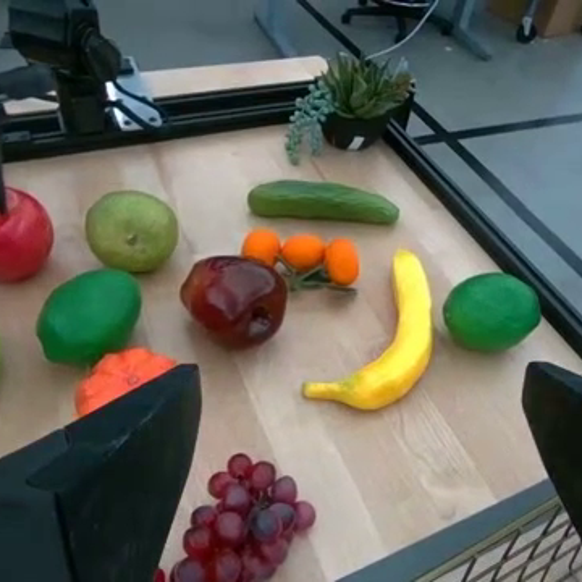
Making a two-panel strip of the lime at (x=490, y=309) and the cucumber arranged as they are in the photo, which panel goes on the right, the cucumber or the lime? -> the lime
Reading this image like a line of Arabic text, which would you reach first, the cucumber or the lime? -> the lime
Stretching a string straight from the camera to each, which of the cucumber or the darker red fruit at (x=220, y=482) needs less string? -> the darker red fruit
